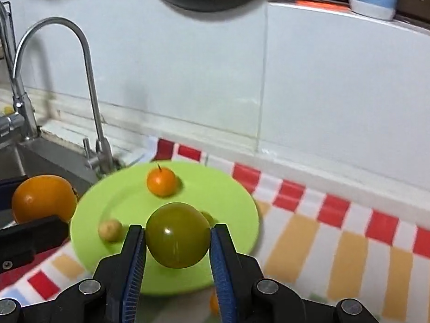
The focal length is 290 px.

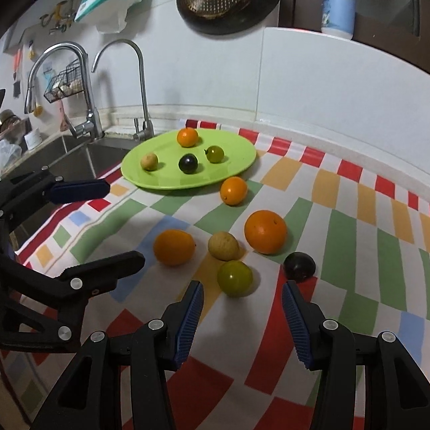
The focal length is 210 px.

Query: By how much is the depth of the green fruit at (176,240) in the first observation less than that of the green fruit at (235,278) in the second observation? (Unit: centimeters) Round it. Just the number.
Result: 4
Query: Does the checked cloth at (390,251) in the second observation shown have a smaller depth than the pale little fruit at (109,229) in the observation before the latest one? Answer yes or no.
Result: yes
